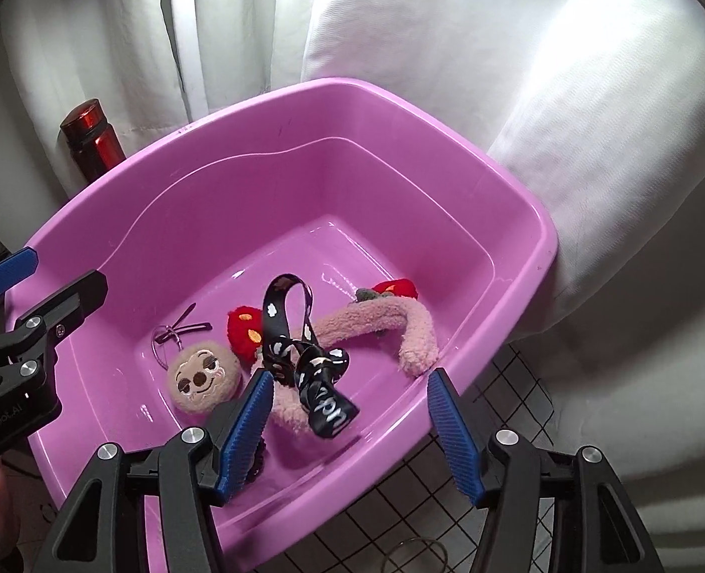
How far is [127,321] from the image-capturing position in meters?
0.250

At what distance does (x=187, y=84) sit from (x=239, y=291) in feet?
0.944

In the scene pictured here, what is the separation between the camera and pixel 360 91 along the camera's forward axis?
0.777 feet

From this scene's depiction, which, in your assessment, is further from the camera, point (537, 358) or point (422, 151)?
point (537, 358)

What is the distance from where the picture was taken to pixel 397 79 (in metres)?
0.242

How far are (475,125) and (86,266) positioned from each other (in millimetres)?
354

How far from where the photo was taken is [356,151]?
283mm

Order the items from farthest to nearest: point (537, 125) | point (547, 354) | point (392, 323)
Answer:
point (547, 354) → point (392, 323) → point (537, 125)

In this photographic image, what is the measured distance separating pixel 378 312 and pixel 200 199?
0.606ft

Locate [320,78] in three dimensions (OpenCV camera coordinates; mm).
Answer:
(-28, -189, 236)

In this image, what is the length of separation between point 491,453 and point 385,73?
0.965ft

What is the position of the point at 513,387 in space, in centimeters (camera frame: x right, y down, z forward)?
(18.3, 11.2, 30.6)

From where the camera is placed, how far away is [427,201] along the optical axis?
0.260 meters

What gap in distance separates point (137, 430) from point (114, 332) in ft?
0.348

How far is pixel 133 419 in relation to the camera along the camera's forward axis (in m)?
0.194

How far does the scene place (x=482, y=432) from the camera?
0.250 ft

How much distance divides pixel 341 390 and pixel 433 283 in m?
0.137

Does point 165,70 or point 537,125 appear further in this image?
point 165,70

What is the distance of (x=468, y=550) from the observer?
213 mm

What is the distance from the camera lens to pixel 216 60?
0.310 meters

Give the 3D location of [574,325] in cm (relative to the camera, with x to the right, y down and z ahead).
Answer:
(22.5, 3.6, 25.4)

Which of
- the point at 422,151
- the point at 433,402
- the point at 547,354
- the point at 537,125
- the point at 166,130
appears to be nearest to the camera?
the point at 433,402

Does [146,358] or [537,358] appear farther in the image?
[537,358]
